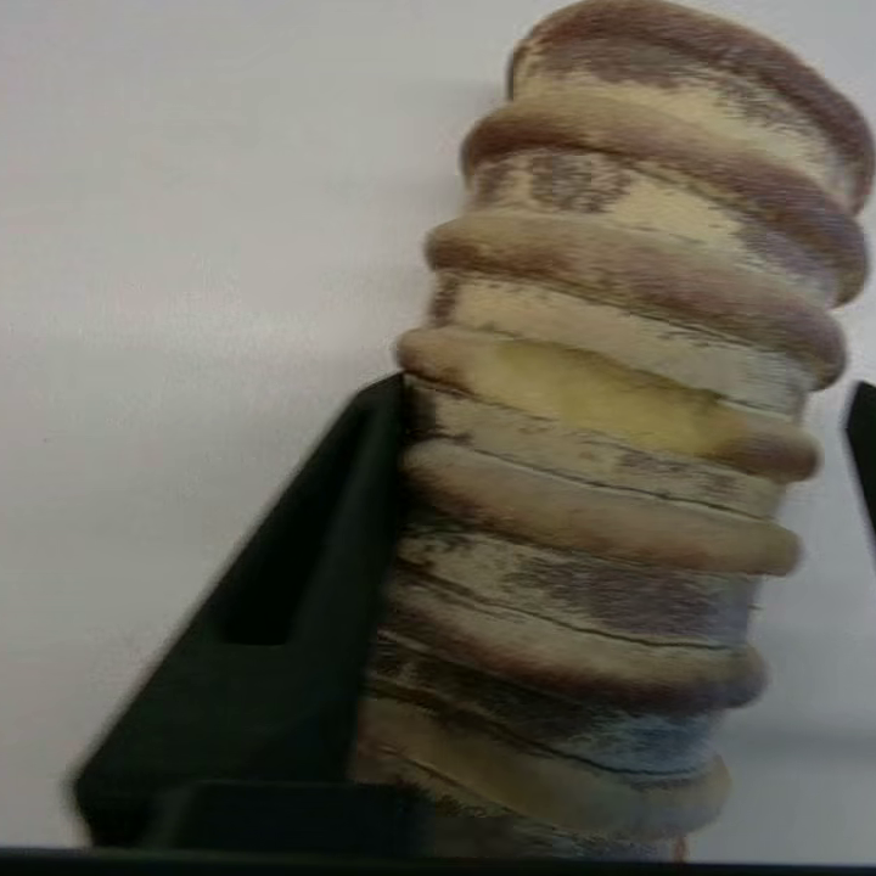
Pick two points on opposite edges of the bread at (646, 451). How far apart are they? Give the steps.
True span ~ 5.7 cm
Endpoints: (408, 392), (786, 486)
Span in pixels = sqrt((786 - 408)**2 + (486 - 392)**2) = 390 px
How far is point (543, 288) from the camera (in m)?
0.108
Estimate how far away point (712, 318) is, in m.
0.105
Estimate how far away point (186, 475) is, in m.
0.171
